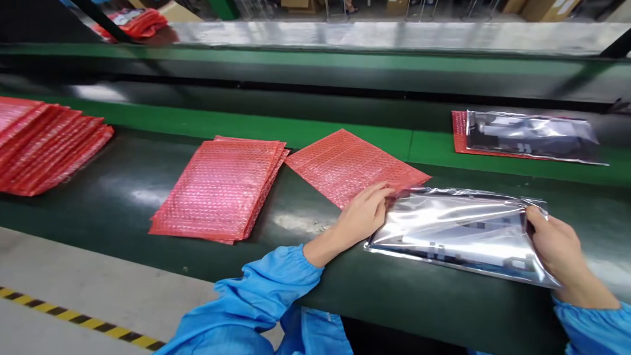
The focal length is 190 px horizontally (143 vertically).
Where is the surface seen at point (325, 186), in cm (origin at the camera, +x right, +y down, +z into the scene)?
(2.4, 2.5, 42.0)

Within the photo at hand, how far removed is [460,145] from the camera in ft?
1.34

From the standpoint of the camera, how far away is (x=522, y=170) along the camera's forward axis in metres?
0.34

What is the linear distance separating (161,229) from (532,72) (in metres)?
1.18

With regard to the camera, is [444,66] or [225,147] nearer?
[225,147]

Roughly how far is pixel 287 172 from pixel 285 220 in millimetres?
147

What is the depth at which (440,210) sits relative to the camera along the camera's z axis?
31.1cm

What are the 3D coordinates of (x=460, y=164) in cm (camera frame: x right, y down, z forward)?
(32.4, -3.9, 38.3)

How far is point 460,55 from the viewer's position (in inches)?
24.34

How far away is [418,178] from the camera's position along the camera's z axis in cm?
35.5

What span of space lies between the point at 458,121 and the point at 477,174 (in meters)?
0.21

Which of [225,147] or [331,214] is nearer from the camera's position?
[331,214]

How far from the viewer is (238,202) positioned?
40.8 centimetres

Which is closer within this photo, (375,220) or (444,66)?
(375,220)

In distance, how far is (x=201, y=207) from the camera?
0.42m

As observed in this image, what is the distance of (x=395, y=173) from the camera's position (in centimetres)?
39.4

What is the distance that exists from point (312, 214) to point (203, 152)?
0.32 metres

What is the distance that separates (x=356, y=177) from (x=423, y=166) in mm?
158

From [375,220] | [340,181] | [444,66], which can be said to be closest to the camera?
[375,220]

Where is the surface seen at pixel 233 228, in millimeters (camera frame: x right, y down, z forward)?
(-146, 123, 379)

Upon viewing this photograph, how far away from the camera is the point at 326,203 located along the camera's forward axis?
413 mm

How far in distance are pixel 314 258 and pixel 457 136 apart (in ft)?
1.58

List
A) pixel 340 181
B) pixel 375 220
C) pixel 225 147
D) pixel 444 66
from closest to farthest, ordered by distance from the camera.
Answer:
pixel 375 220
pixel 340 181
pixel 225 147
pixel 444 66
